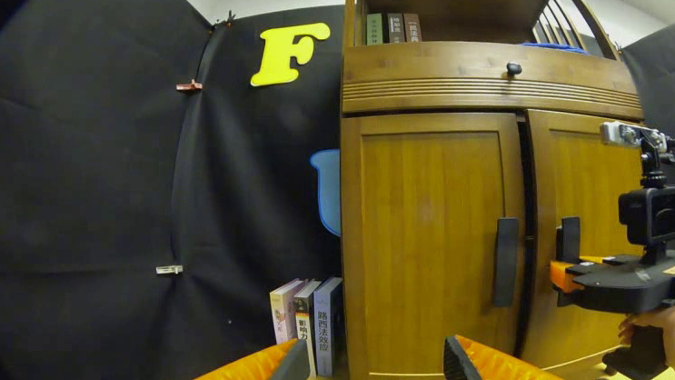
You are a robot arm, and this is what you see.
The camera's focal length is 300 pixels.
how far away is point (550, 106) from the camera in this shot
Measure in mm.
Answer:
I'd estimate 332 mm.
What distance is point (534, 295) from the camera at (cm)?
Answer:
I'd estimate 31.1 cm.
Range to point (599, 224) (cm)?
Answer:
The depth is 29.6 cm.
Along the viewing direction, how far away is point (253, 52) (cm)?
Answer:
Roughly 92.9 cm from the viewpoint.
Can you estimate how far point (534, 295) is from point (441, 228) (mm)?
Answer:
Best guess: 180 mm.
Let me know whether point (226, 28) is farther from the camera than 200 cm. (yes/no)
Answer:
no
